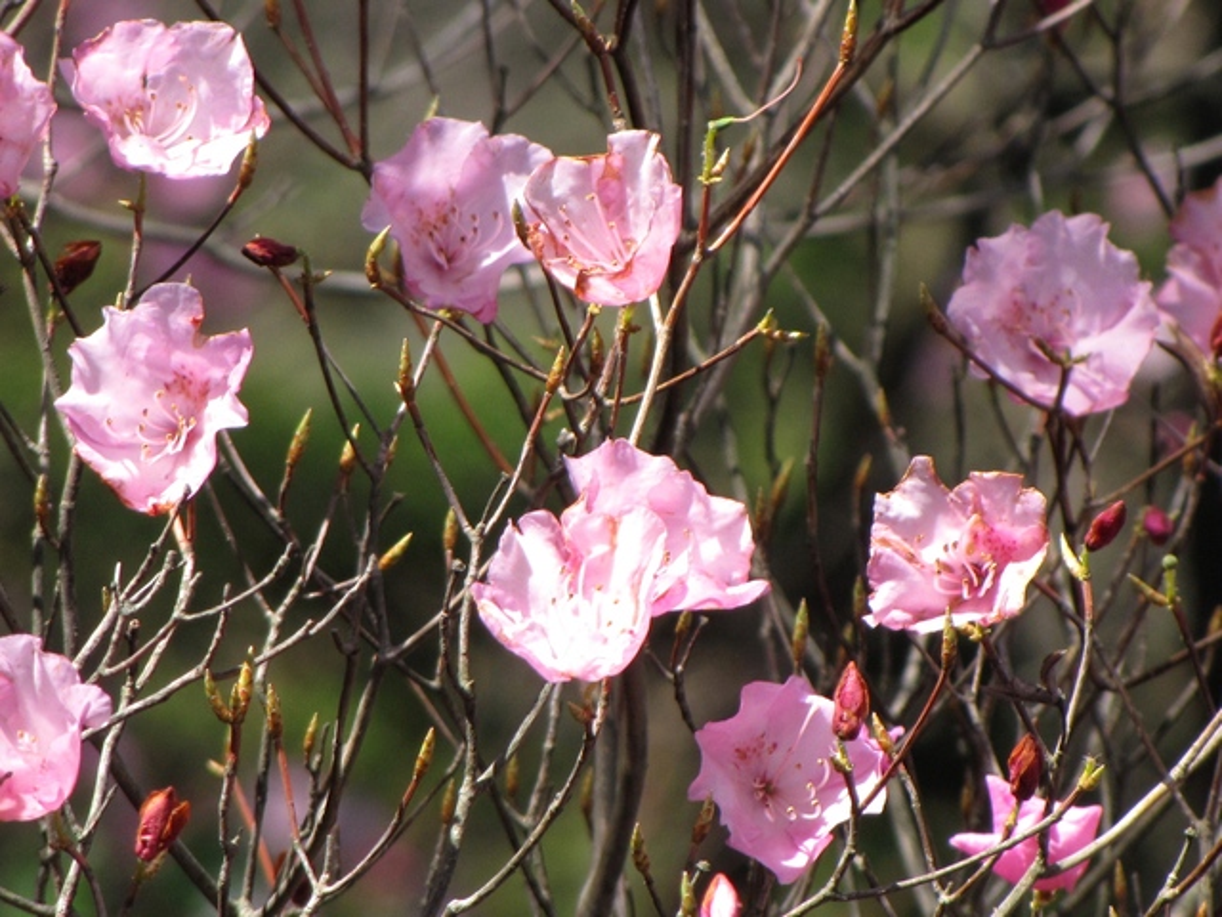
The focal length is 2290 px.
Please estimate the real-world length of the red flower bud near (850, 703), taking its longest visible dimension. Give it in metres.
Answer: 0.016 meters
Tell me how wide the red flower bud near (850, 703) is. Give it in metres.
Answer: 0.007 meters
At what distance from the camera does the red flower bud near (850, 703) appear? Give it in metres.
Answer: 0.476 meters
